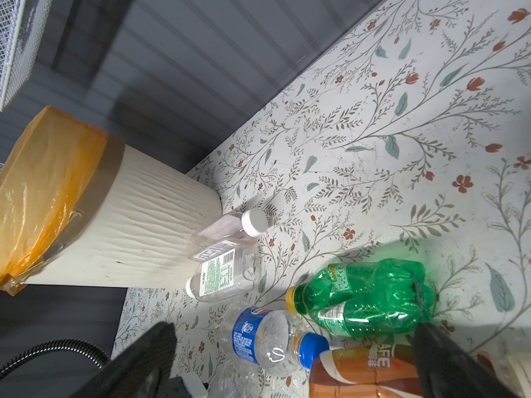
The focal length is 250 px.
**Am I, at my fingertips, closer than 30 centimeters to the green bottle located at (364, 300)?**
yes

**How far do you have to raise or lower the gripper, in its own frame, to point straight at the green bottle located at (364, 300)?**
down by 8.7 centimeters

